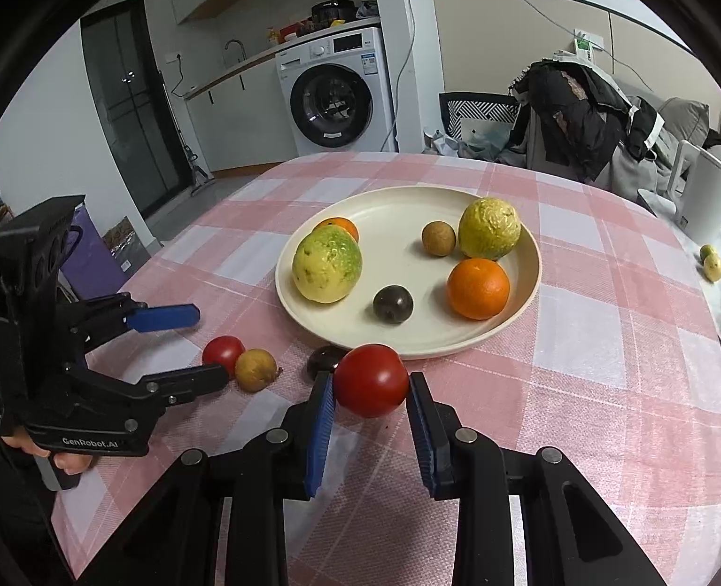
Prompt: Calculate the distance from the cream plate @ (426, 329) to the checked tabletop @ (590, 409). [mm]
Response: The cream plate @ (426, 329) and the checked tabletop @ (590, 409) sit about 117 millimeters from each other.

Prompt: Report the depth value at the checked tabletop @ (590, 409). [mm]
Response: Seen from the camera, the checked tabletop @ (590, 409) lies at a depth of 116 millimeters.

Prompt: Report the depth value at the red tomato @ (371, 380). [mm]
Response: Measured from the camera, the red tomato @ (371, 380) is 109 millimeters away.

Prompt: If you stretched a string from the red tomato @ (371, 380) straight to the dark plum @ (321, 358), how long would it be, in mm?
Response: As the crow flies, the red tomato @ (371, 380) to the dark plum @ (321, 358) is 53 millimeters.

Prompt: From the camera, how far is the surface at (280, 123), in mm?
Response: Seen from the camera, the surface at (280, 123) lies at a depth of 1568 millimeters.

